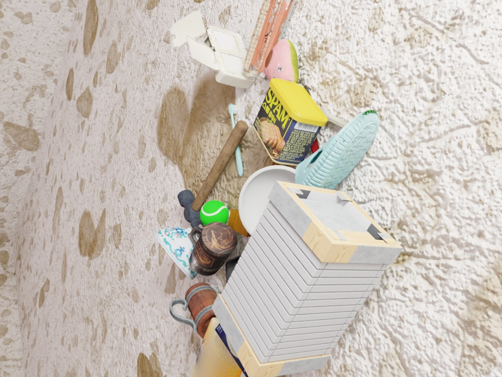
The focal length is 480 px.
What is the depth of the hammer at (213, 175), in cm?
113.0
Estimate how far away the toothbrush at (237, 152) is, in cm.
110.3
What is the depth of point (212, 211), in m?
1.064
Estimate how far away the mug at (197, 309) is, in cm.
106.0
